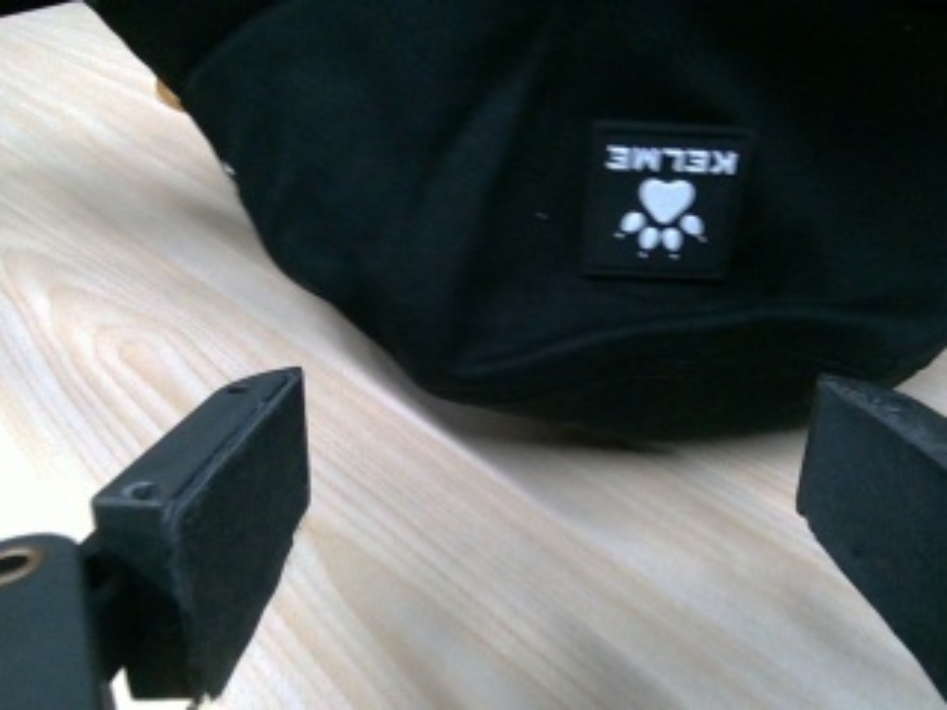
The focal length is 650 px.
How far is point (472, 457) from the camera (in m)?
0.167
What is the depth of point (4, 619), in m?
0.050
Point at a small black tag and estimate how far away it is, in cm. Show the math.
Location: (667, 170)
Endpoints: (590, 198), (738, 205)
Apparent size = √((738 − 590)² + (205 − 198)²) = 148 px
Real size ≈ 3.0 cm
Depth = focal length × real size / apparent size = 650 × 3.0 / 148 = 13.2 cm
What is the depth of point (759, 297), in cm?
14.0
